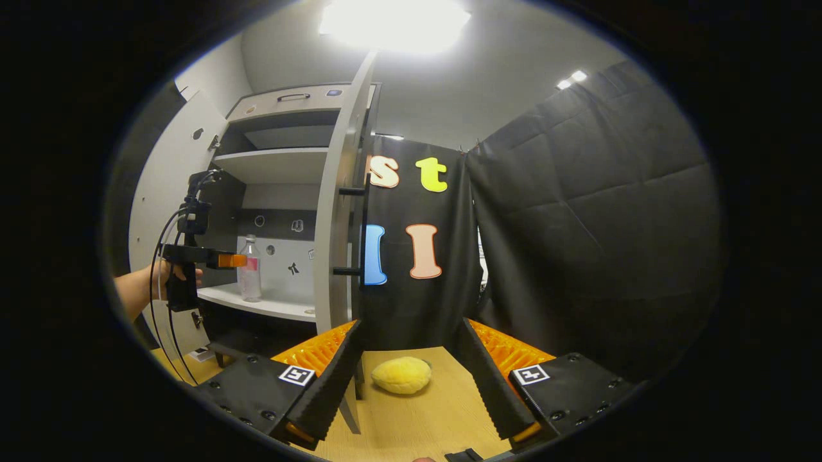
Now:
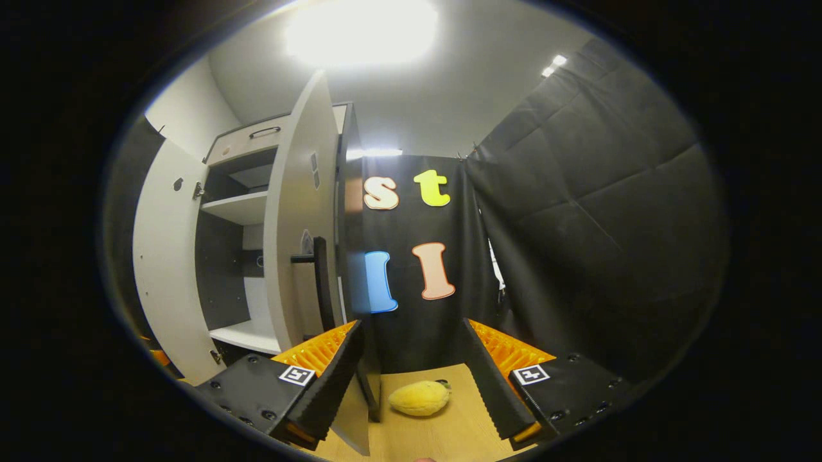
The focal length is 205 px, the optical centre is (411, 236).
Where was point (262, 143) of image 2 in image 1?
[290, 106]
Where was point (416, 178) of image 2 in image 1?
[418, 163]
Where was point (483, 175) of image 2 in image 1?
[482, 169]
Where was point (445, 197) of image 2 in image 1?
[443, 185]
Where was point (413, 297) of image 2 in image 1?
[401, 274]
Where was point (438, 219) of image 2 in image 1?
[434, 204]
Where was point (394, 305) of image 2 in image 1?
[383, 279]
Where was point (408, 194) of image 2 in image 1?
[408, 177]
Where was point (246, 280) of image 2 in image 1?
[239, 239]
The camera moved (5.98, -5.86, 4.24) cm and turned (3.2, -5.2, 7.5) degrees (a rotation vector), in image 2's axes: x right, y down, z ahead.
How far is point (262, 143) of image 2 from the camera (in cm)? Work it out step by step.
Match in image 1: (290, 106)
Lens distortion: too large to triangulate
Depth: about 42.1 cm
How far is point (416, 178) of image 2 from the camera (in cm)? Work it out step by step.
Match in image 1: (418, 163)
Lens distortion: too large to triangulate
Depth: about 112.1 cm
